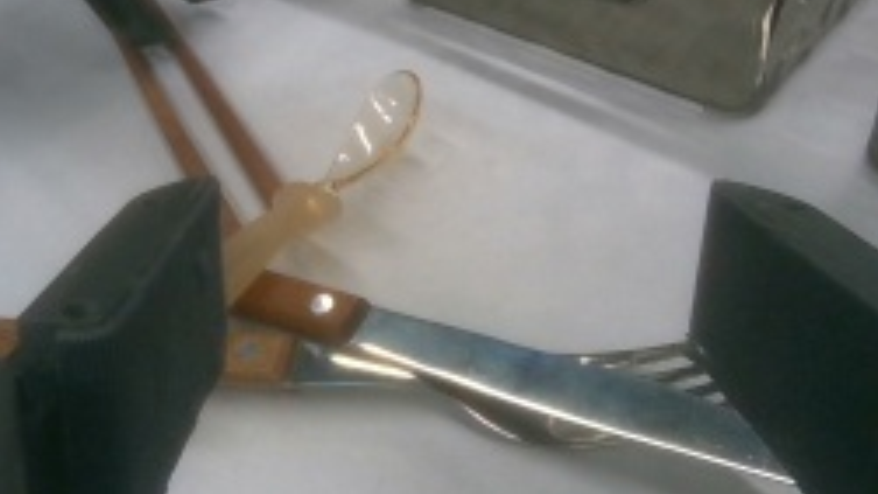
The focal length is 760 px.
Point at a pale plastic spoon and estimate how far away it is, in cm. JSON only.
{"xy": [306, 201], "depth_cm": 21.2}
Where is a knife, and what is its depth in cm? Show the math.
Location: (543, 383)
Edge pixels: (509, 405), (525, 348)
Size in pixels = sqrt((525 - 509)^2 + (405 - 348)^2) = 59 px
Physical size ≈ 1.3 cm
Distance = focal length * physical size / size in pixels = 760 * 1.3 / 59 = 16.7 cm
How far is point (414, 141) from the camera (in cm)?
25.3
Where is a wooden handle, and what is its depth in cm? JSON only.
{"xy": [285, 303], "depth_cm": 19.7}
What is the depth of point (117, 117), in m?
0.298
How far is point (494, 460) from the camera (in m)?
0.170
